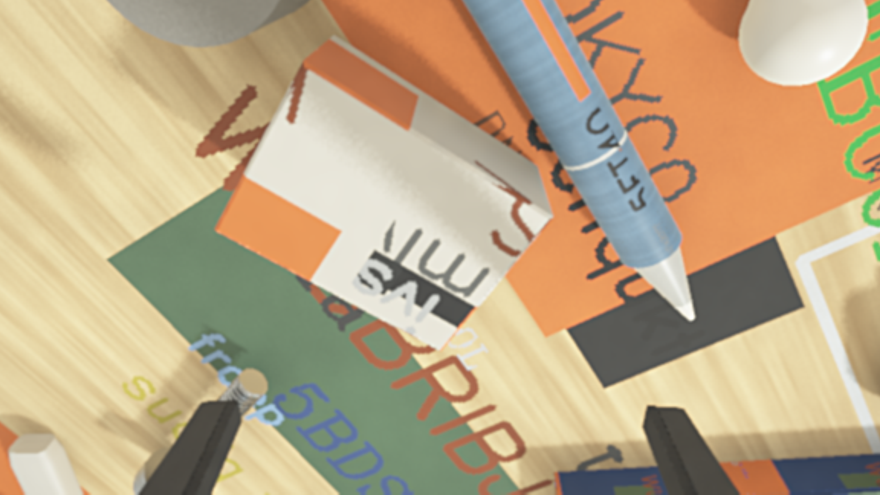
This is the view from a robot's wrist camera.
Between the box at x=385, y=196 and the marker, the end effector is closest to the box.
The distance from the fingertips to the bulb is 11.1 cm.
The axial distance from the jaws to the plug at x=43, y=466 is 3.9 cm.
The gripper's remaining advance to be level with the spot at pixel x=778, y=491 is 3.0 cm.
